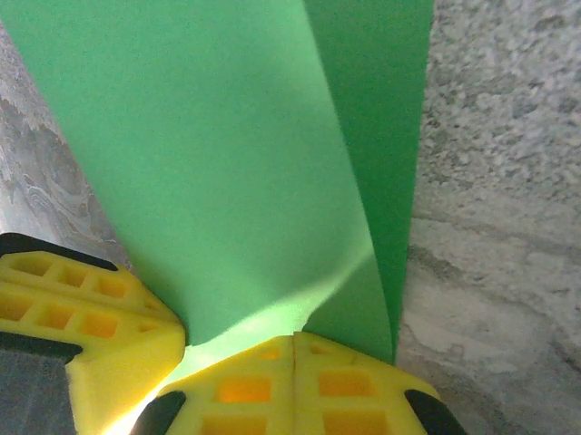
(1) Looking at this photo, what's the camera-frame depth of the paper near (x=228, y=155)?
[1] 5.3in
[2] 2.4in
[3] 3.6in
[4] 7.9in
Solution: [3] 3.6in
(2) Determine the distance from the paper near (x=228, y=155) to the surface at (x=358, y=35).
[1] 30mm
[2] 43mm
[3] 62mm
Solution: [2] 43mm
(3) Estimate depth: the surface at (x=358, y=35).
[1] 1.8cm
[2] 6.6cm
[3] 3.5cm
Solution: [2] 6.6cm
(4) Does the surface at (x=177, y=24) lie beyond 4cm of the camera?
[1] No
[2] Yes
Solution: [2] Yes
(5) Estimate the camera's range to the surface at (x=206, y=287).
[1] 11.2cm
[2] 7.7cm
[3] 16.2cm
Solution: [1] 11.2cm
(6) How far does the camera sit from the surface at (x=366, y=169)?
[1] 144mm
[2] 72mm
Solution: [2] 72mm
